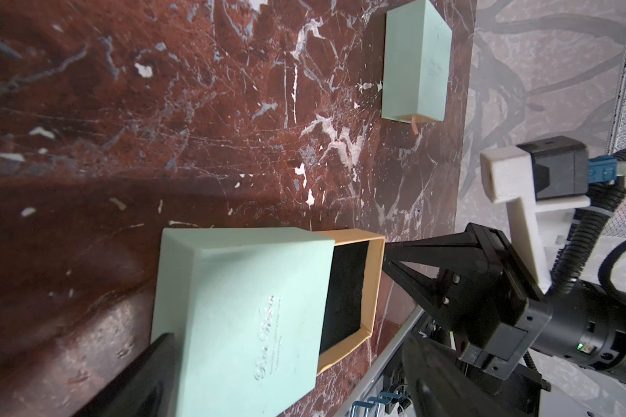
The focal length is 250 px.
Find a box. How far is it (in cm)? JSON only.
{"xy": [241, 290], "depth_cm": 11.0}
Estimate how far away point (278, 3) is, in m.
0.151
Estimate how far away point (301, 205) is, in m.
0.188
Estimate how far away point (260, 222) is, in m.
0.161
